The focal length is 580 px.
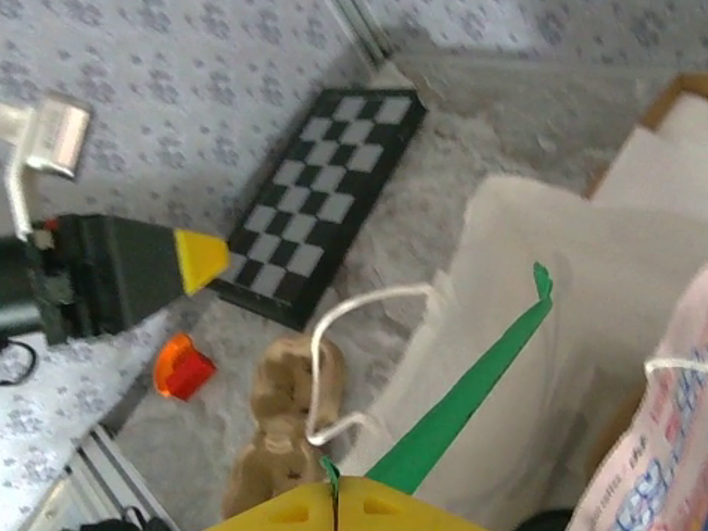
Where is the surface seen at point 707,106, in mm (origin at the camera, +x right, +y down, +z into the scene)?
(337, -151, 573)

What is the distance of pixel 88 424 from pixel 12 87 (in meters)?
0.469

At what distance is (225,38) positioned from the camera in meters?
0.801

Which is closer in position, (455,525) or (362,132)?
(455,525)

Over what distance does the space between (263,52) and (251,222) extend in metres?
0.249

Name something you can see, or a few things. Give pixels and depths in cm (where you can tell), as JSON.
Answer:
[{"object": "bag", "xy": [589, 334], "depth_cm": 41.2}, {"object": "green strip", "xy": [468, 387]}]

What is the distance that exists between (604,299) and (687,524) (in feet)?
0.419

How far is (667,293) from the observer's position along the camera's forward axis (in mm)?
314

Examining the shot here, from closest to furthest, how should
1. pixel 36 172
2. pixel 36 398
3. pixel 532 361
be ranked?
pixel 36 172 → pixel 532 361 → pixel 36 398

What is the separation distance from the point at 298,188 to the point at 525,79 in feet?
1.067

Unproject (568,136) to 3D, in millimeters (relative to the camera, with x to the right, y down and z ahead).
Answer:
(243, -146, 676)

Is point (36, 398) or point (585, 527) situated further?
point (36, 398)

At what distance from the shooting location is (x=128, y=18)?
70.5 centimetres

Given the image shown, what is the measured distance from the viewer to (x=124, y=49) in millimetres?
712

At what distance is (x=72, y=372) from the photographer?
78.2 centimetres

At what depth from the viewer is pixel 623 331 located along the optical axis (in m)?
0.386

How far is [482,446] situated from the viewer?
35.4 cm

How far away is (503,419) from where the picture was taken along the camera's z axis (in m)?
0.364
